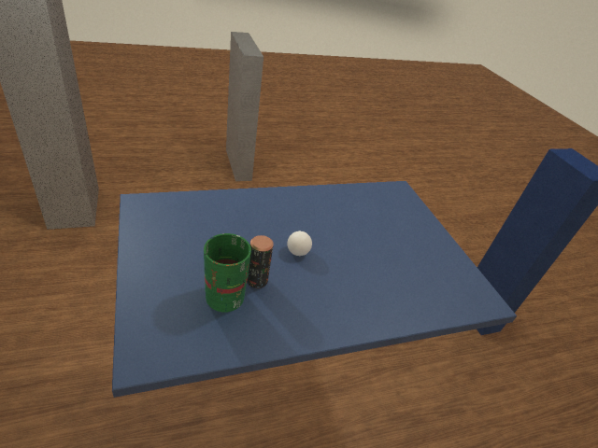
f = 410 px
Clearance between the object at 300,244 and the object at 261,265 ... 98 millimetres
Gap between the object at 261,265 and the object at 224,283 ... 17 millimetres
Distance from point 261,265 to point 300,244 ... 158 millimetres
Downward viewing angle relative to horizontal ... 39°
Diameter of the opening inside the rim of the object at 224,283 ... 91 millimetres
